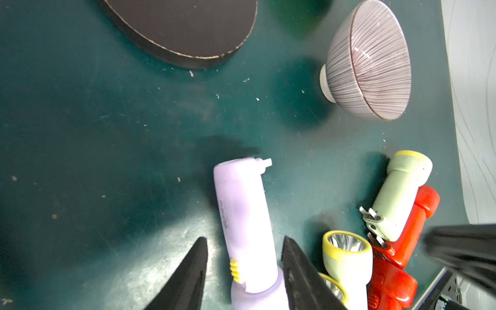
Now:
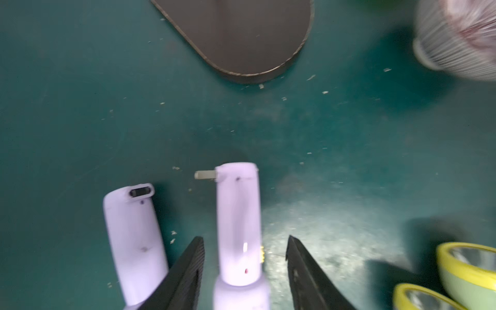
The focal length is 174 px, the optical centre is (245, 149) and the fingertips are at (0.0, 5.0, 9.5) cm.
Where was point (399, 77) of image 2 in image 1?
[309, 100]
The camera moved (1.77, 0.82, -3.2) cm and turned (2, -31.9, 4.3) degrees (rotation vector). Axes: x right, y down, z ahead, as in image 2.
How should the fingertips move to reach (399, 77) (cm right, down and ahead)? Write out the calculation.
Same point in image 1: (309, 100)
Lens distortion: small
Corrected for the turn = (309, 100) rotated by (-2, 31.9, -4.3) degrees = (459, 72)
Parallax in x = 459 - 399 = 60 px
Pixels from centre = 459 - 245 = 214 px
Depth = (focal length · move right - pixels from centre · move ahead) / parallax = (174 · 1.77 - 214 · (-3.2)) / 60 = (307.98 - (-684.8)) / 60 = 992.78 / 60 = 16.5 cm
Right of the camera ≈ 14.6 cm
Down from the camera ≈ -6.4 cm
Offset = (right, down, depth) - fingertips = (14.6, -6.4, 16.5) - (0.0, 5.0, 9.5) = (14.6, -11.4, 7.0) cm
Is that point where the fingertips would close? no
